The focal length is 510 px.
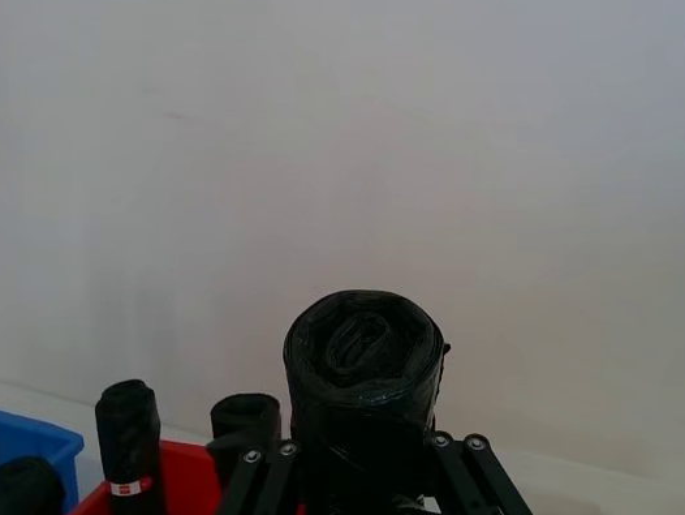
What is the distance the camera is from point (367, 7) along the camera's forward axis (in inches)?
15.19

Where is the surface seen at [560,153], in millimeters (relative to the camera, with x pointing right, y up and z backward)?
(160, 76, -371)

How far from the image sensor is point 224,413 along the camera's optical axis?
1.138ft

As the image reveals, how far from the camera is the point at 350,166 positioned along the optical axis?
1.409 feet

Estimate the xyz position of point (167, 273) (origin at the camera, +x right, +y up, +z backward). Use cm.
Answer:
(-18.0, -1.6, -52.9)

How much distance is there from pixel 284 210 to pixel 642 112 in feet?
0.95

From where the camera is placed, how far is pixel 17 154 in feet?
1.79

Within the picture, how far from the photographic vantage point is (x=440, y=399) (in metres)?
0.47

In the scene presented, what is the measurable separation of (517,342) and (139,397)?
0.30 meters

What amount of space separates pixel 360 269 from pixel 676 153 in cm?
25.4

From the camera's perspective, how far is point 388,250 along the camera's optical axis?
0.44 m

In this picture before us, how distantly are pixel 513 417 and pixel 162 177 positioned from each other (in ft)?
1.29

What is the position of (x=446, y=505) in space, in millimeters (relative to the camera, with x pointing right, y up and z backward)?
(26, -63, -131)

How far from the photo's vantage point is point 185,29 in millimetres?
442

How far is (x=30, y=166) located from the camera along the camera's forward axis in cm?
54.6

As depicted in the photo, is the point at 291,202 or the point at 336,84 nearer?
the point at 336,84

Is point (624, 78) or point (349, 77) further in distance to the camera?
point (349, 77)

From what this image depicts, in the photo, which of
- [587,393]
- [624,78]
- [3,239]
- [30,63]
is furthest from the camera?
[3,239]

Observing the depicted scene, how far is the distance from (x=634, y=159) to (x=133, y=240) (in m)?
0.46

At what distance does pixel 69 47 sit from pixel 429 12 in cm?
34.7

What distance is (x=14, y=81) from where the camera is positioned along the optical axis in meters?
0.52

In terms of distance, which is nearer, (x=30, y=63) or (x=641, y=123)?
(x=641, y=123)

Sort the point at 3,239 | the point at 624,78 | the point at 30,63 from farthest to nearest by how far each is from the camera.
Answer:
the point at 3,239
the point at 30,63
the point at 624,78
